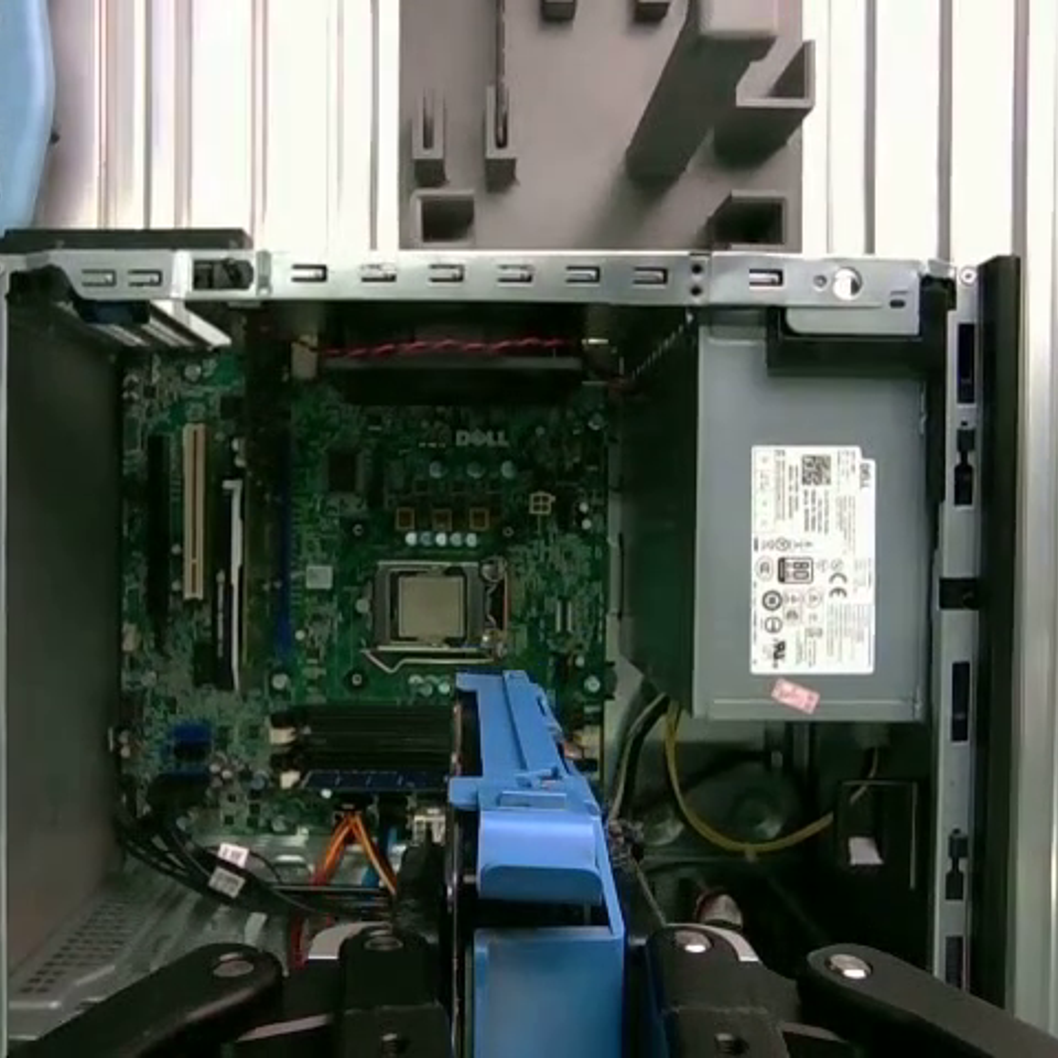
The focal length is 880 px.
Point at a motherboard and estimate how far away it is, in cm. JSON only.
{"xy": [338, 549], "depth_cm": 43.6}
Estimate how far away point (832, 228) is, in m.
0.450
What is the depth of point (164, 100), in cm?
44.8
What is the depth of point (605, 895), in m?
0.127
